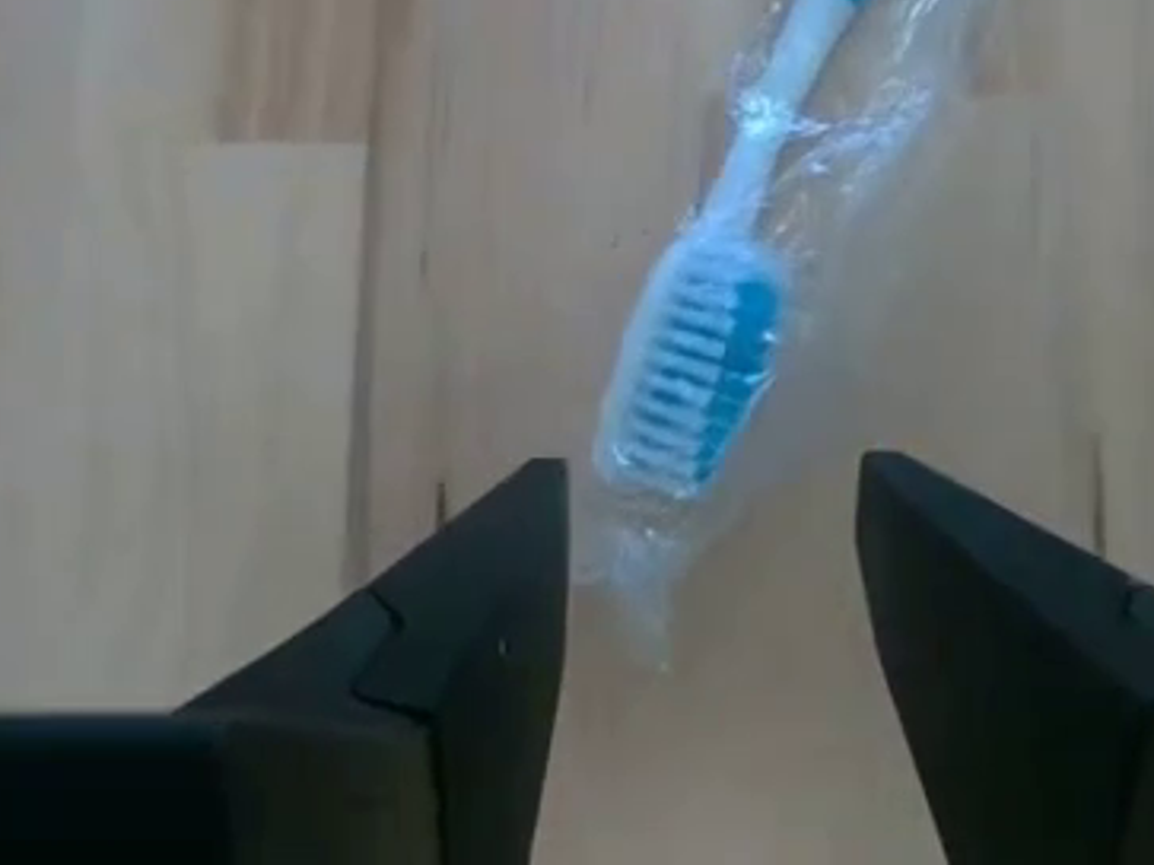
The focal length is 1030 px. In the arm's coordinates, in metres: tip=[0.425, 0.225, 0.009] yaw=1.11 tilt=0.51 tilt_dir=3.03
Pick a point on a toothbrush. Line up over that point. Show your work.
Toothbrush: at (691, 376)
Where the gripper would land: (739, 475)
Error right in the picture ≈ -0.005 m
Error up in the picture ≈ 0.012 m
Picture right, in the arm's axes = (cos(yaw), sin(yaw)) = (cos(1.11), sin(1.11)) = (0.445, 0.896)
Picture up, in the arm's axes = (-sin(yaw), cos(yaw)) = (-0.896, 0.445)
Move = error right × picture right + error up × picture up = -0.005 × (0.445, 0.896) + 0.012 × (-0.896, 0.445) = (-0.013, 0.001) m
Goal = tip + move = (0.425, 0.225) + (-0.013, 0.001) = (0.412, 0.226) m
Distance to move = √((-0.013)² + 0.001²) = 0.013 m
Lined up to begin with (within 0.02 m)? 0.013 < 0.02, so yes
